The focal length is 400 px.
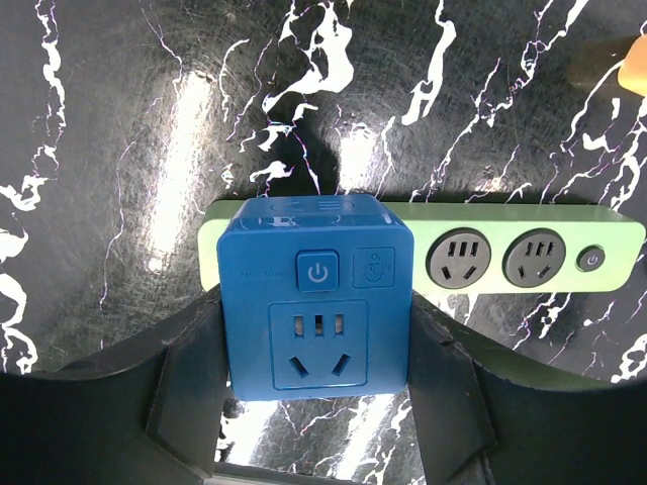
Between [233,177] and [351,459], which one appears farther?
[351,459]

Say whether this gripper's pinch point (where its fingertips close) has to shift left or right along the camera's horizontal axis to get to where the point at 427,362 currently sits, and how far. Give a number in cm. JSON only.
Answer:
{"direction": "right", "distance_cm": 3.1}

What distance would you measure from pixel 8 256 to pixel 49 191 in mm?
48

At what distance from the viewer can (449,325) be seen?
103 millimetres

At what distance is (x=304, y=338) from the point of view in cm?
12.4

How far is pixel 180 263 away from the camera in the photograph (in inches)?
9.04

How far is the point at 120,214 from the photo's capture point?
0.702 ft

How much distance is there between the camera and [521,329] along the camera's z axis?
27.9 centimetres

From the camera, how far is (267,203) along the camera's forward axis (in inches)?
5.88

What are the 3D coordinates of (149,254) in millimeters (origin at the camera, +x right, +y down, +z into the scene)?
(-101, 5, 225)

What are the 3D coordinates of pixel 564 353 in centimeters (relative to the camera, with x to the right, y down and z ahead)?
(18.0, 8.0, 29.3)

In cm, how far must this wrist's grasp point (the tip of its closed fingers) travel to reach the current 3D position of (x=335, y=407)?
17.3

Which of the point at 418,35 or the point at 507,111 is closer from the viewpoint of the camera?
the point at 418,35

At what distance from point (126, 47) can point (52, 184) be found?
0.08 m

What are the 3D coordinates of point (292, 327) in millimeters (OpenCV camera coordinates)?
(-10, 25, 123)

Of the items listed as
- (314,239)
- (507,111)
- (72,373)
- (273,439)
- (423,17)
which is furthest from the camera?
(273,439)

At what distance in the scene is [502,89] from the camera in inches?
8.24

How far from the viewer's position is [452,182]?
8.96 inches

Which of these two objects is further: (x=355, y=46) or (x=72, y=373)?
(x=355, y=46)

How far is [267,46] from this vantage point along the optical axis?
18.9cm

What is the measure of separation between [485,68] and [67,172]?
0.22 meters

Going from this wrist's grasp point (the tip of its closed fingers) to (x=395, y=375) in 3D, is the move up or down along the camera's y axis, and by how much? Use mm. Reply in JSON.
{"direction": "down", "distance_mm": 23}

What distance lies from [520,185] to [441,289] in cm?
8.0

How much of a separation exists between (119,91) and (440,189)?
17.6 centimetres

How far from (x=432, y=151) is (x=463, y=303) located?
107 mm

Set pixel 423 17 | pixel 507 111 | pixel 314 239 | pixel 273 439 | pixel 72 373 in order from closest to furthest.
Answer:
pixel 72 373, pixel 314 239, pixel 423 17, pixel 507 111, pixel 273 439

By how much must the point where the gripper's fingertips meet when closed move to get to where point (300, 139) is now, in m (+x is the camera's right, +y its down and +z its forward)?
(-0.011, -0.076, 0.060)
